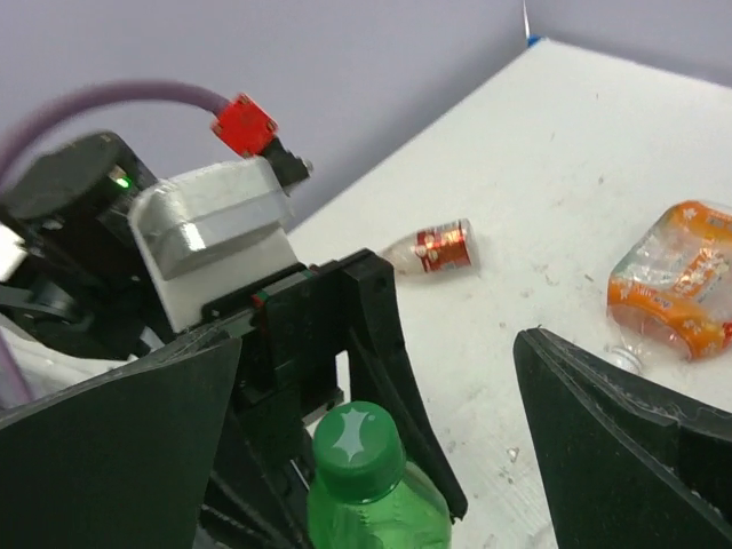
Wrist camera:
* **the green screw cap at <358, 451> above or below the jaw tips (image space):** below
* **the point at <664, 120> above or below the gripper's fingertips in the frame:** above
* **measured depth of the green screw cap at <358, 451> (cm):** 16
